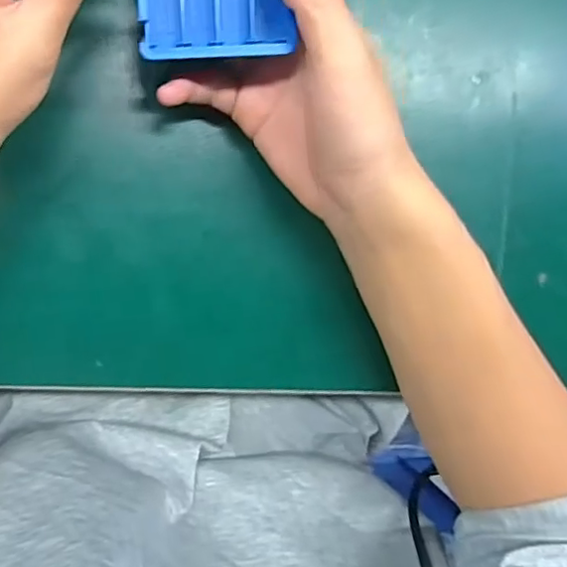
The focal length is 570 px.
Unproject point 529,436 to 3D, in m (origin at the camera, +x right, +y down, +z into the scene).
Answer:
(0.114, 0.074, 0.330)

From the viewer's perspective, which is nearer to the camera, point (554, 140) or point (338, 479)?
point (554, 140)

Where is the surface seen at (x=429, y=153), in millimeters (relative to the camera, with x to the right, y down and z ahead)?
(79, -78, 363)

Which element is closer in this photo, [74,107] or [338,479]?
[74,107]

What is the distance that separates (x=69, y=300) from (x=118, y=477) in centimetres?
10.7

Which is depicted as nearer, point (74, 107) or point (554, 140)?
point (74, 107)

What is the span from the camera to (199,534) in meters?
0.379

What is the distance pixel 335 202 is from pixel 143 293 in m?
0.119

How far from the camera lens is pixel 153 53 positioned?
250 millimetres

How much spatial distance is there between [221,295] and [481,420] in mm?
144

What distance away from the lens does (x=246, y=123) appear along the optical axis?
30.3 centimetres

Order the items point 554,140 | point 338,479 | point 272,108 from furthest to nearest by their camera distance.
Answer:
point 338,479 > point 554,140 > point 272,108

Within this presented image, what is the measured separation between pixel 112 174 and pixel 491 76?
22.6 centimetres

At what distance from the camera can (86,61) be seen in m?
0.297

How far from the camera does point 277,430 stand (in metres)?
0.486

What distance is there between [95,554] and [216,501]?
142 millimetres

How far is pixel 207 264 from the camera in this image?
32.9 centimetres

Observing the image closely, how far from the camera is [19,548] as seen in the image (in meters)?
0.255

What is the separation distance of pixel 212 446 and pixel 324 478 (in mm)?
82

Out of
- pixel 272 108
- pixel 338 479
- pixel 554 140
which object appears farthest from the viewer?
pixel 338 479

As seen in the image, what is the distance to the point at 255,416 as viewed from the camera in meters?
0.473

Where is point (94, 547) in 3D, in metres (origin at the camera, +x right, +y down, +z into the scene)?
(-0.089, 0.121, 0.259)

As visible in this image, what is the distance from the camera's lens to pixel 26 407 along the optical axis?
401 millimetres
